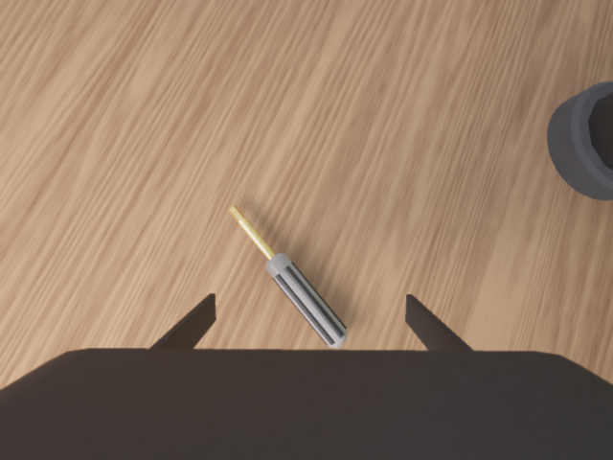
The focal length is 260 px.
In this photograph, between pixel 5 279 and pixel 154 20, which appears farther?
pixel 154 20

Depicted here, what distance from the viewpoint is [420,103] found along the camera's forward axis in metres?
0.196

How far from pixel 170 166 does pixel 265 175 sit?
6.3 centimetres

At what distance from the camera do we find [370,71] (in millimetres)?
195

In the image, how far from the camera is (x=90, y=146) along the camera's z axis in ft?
0.545

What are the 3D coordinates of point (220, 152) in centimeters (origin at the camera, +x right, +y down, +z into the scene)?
(-5.8, -5.3, 17.5)

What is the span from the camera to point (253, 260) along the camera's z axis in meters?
0.169

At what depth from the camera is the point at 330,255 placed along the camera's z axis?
17.5 centimetres

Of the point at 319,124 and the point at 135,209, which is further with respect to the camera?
the point at 319,124

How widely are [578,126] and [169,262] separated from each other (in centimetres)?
30.0

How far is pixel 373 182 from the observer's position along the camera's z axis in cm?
18.4

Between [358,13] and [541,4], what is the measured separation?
0.165 meters

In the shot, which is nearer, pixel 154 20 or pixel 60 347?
pixel 60 347

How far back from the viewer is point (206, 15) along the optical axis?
0.186 meters

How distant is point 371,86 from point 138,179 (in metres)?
0.177

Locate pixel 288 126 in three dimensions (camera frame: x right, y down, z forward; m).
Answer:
(-0.013, -0.073, 0.182)

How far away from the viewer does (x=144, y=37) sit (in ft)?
0.586
